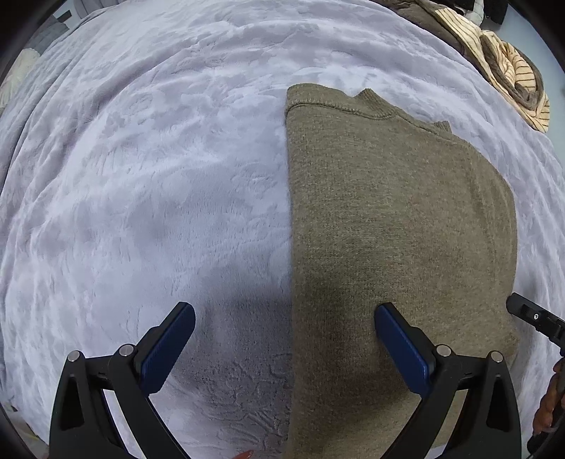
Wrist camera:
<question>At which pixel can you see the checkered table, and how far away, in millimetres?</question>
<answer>no checkered table visible</answer>
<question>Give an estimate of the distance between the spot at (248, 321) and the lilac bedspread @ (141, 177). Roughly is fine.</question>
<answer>about 139 mm</answer>
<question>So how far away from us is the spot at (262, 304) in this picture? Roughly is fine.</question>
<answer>about 133 mm</answer>
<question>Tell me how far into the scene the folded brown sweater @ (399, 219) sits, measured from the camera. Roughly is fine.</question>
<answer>about 146 mm</answer>
